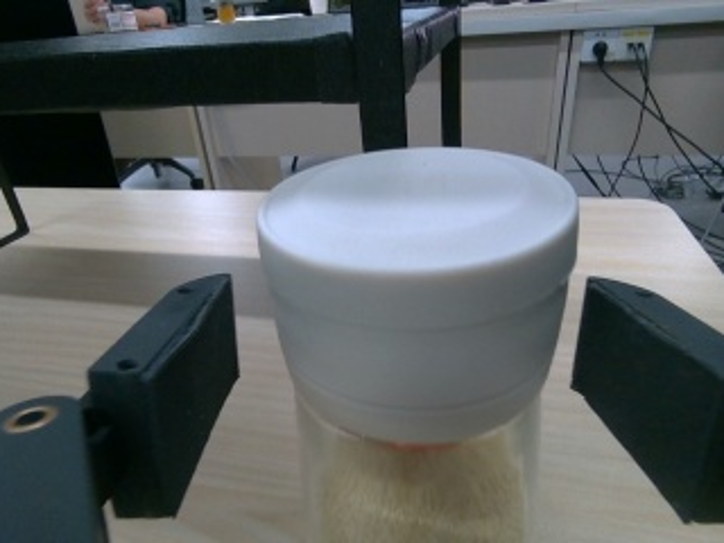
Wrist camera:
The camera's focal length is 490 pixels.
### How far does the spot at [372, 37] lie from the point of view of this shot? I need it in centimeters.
Somewhere near 17.5 cm.

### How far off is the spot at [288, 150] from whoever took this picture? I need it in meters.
It's about 1.453 m away.

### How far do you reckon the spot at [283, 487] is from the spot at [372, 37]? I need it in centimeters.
17.1 cm

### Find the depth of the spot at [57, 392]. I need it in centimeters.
Approximately 24.3 cm.

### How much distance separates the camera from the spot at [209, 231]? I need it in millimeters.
The camera is 406 mm from the spot at [209, 231].

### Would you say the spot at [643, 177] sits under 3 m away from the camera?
yes

